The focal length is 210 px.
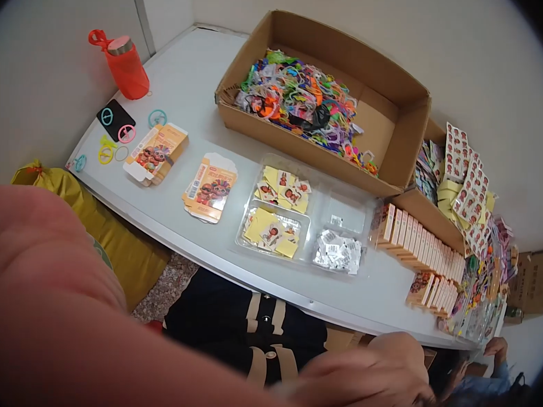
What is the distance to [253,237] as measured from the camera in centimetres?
43.5

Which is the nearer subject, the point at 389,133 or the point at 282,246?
the point at 282,246

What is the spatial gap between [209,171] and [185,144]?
0.090 m

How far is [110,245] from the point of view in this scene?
54.4 cm

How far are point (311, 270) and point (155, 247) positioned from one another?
705mm

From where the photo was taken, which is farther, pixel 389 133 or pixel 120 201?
pixel 389 133

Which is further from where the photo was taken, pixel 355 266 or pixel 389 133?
pixel 389 133

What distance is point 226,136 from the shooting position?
0.473 meters

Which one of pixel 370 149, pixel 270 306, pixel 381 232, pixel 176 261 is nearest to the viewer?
pixel 270 306

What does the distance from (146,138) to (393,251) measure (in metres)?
0.639

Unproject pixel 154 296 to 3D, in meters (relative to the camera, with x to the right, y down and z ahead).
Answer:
(-0.618, 0.496, 0.923)

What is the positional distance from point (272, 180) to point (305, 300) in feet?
0.913

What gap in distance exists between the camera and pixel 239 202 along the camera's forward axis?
44.1cm

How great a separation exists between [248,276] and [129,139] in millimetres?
447

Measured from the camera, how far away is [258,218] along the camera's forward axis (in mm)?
439

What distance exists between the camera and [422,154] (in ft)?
1.691

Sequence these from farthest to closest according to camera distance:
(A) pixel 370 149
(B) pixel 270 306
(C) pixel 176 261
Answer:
(C) pixel 176 261
(A) pixel 370 149
(B) pixel 270 306

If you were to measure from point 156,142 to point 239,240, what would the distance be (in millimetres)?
280

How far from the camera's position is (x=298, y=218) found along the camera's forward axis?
1.552ft

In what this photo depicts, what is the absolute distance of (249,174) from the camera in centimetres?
46.4

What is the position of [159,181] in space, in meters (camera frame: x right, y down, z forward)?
(-0.244, -0.050, 0.418)

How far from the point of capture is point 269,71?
1.409 ft

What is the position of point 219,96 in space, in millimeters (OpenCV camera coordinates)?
(-95, -204, 355)
